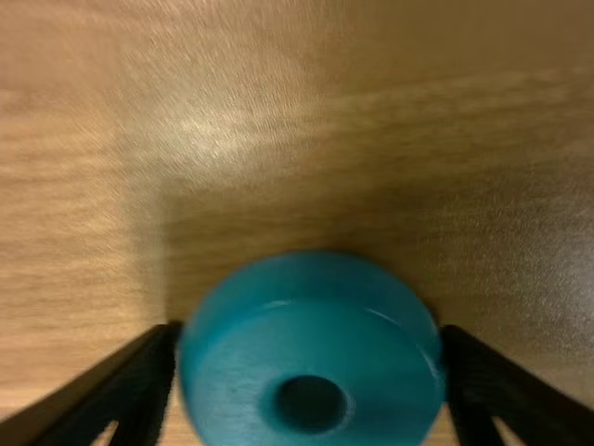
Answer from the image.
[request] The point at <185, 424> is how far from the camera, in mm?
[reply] 110 millimetres
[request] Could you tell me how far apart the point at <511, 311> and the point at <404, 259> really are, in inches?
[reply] 1.3 inches
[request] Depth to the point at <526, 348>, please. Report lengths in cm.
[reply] 9.7 centimetres
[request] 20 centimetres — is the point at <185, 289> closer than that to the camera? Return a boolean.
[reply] True
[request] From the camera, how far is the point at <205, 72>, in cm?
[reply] 7.2 centimetres
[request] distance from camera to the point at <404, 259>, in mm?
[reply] 87 millimetres
